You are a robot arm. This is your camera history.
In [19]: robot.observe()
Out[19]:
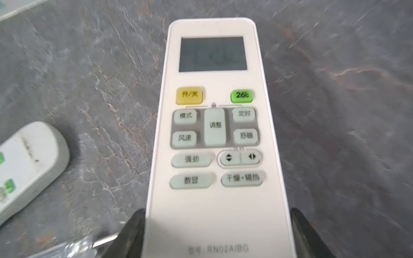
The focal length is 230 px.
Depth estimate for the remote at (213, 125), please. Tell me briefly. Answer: 10.8 centimeters from the camera.
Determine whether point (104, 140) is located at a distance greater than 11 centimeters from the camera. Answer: Yes.
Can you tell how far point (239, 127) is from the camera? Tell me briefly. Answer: I'd estimate 10.8 centimeters.
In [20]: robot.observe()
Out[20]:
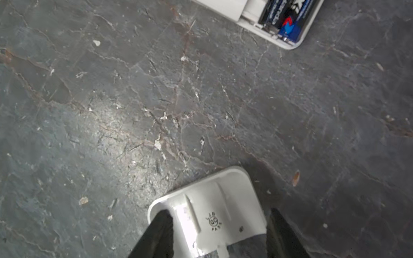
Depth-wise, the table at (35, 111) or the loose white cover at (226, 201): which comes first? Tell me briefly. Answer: That would be the loose white cover.
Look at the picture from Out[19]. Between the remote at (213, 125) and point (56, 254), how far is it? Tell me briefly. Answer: They're about 17.0 centimeters apart.
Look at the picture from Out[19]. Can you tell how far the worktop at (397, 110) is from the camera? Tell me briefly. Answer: The depth is 17.7 centimeters.
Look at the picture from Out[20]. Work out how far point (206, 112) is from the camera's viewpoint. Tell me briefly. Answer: 13.0 centimeters or so.
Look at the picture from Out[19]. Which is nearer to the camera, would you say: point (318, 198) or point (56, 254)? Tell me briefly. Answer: That's point (318, 198).
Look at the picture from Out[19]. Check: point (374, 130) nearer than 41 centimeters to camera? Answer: Yes.
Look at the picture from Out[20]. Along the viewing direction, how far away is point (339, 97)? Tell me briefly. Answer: Somewhere near 11.5 centimeters.
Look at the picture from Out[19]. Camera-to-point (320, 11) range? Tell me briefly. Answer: 22.4 centimeters from the camera.
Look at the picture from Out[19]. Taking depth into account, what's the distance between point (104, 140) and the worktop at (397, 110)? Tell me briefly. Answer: Straight line: 24.9 centimeters.
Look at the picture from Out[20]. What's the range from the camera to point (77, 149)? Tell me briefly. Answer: 14.9 centimeters, roughly.
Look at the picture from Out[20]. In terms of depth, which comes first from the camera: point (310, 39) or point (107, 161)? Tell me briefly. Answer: Point (310, 39), I think.
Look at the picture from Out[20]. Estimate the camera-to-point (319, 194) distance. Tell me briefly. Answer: Roughly 11.9 centimeters.
